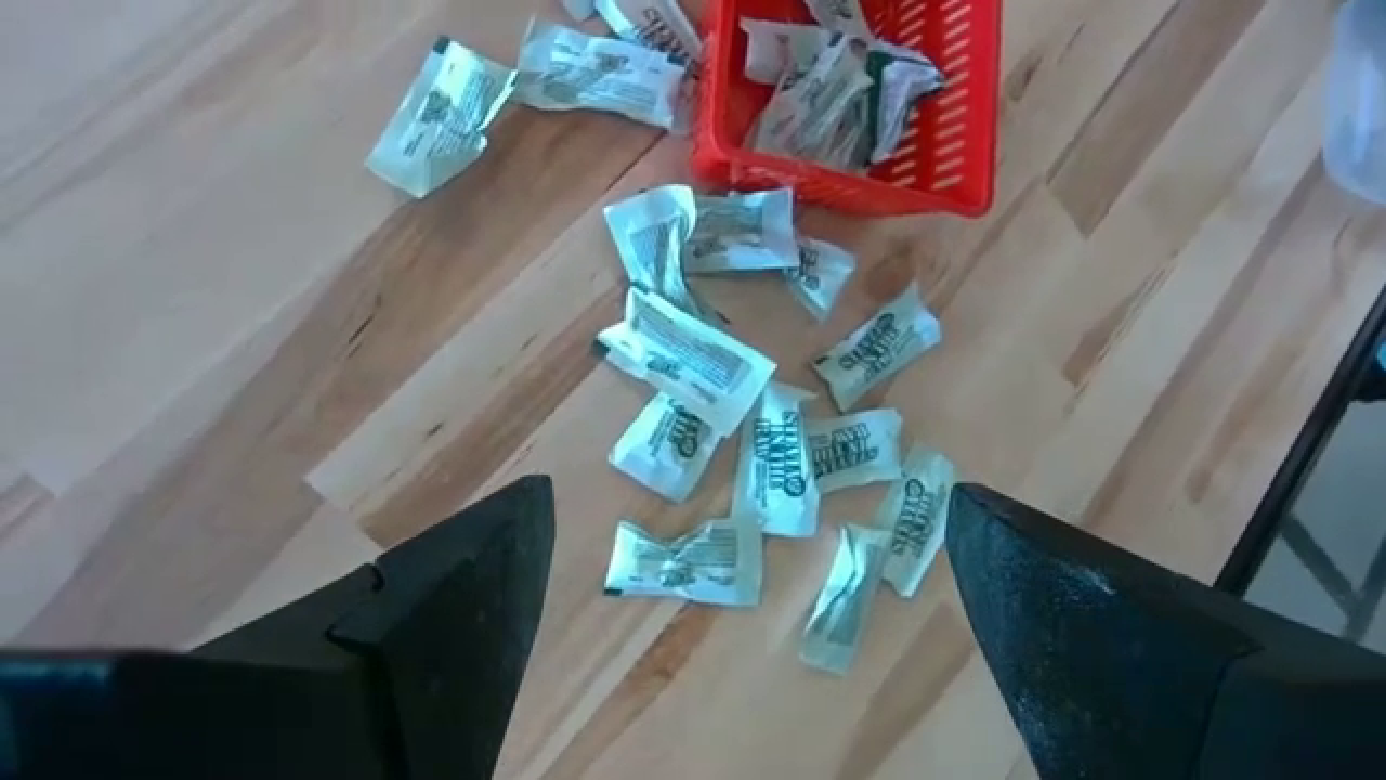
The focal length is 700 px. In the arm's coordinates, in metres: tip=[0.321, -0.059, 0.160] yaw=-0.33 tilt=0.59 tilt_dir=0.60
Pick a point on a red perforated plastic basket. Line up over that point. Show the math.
Red perforated plastic basket: pixel (936, 174)
Going straight down, the gripper lands at: (565, 495)
Offset right in the picture ≈ 0.139 m
Offset up in the picture ≈ 0.126 m
Picture right, in the arm's axes = (cos(yaw), sin(yaw)) = (cos(-0.33), sin(-0.33)) = (0.946, -0.324)
Picture up, in the arm's axes = (-sin(yaw), cos(yaw)) = (0.324, 0.946)
Move = offset right × picture right + offset up × picture up = 0.139 × (0.946, -0.324) + 0.126 × (0.324, 0.946) = (0.172, 0.074) m
New position = tip + move = (0.321, -0.059) + (0.172, 0.074) = (0.493, 0.015) m
Length of the move = √(0.172² + 0.074²) = 0.187 m
Lined up to begin with (within 0.02 m)? 0.187 ≥ 0.02, so no
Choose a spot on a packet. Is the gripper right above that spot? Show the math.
Packet: pixel (429, 144)
Going straight down, the gripper lands at: (565, 495)
Offset right in the picture ≈ -0.051 m
Offset up in the picture ≈ 0.121 m
Picture right, in the arm's axes = (cos(yaw), sin(yaw)) = (cos(-0.33), sin(-0.33)) = (0.946, -0.324)
Picture up, in the arm's axes = (-sin(yaw), cos(yaw)) = (0.324, 0.946)
Move = offset right × picture right + offset up × picture up = -0.051 × (0.946, -0.324) + 0.121 × (0.324, 0.946) = (-0.009, 0.131) m
New position = tip + move = (0.321, -0.059) + (-0.009, 0.131) = (0.312, 0.072) m
Length of the move = √((-0.009)² + 0.131²) = 0.131 m
Lined up (within 0.02 m)? 0.131 ≥ 0.02, so no
